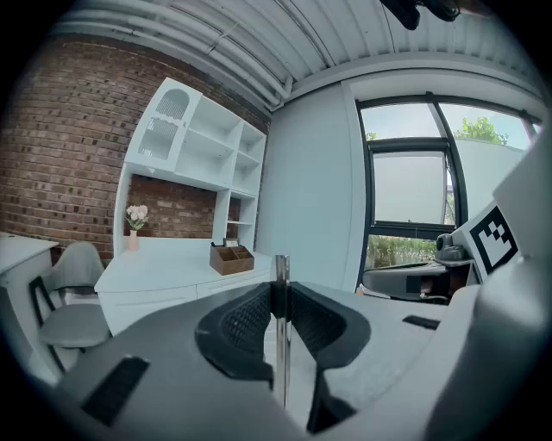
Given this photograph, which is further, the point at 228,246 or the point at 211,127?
the point at 211,127

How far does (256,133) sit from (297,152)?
1.560ft

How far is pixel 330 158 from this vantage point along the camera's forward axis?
1086 mm

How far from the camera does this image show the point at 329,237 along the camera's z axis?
3.434 feet

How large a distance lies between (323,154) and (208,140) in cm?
100.3

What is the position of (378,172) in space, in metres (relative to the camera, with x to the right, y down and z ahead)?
(1.013, -0.476, 1.076)

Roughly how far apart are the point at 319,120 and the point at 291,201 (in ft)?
3.157

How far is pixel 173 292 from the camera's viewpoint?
1.246ft

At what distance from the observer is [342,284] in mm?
925

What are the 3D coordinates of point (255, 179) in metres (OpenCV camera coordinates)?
(-0.204, -0.384, 1.196)

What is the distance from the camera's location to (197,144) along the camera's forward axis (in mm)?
847

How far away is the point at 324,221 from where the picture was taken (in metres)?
1.082

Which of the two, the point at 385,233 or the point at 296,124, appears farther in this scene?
the point at 296,124

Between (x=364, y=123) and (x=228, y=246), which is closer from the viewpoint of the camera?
(x=228, y=246)

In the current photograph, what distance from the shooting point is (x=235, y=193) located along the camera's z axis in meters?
1.048

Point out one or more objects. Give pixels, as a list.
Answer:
- container (230, 258)

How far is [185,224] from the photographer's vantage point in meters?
0.969

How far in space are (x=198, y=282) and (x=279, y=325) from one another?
539 mm
